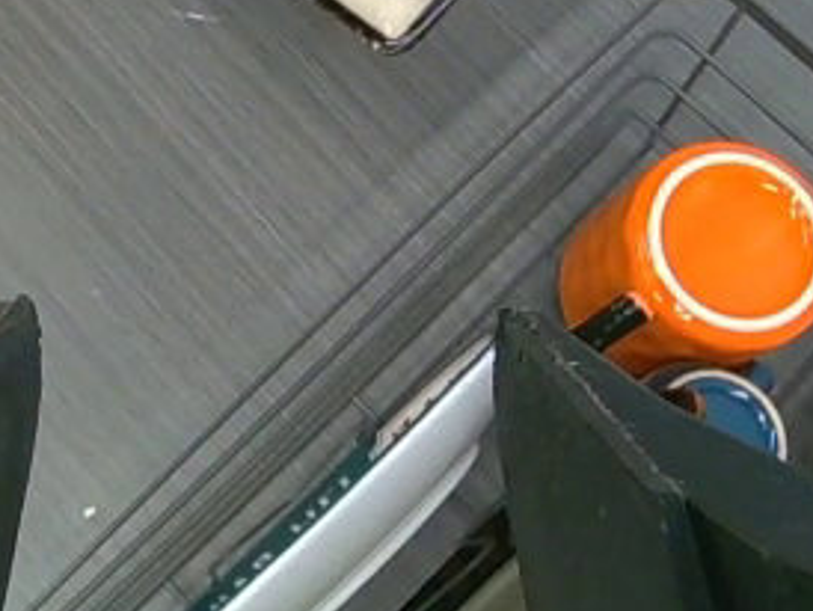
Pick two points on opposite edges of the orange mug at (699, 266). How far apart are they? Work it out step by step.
Physical size ~ 8.0 cm
Edge pixels: (632, 180), (767, 353)
Apparent size = sqrt((767 - 632)**2 + (353 - 180)**2) = 219 px
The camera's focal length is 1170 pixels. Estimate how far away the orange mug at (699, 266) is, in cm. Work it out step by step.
Distance = focal length * physical size / apparent size = 1170 * 8.0 / 219 = 42.7 cm
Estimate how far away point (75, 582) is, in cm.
48.5
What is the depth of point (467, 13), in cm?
58.2
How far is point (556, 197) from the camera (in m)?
0.553
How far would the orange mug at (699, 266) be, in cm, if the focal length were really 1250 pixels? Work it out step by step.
Distance = focal length * physical size / apparent size = 1250 * 8.0 / 219 = 45.7 cm
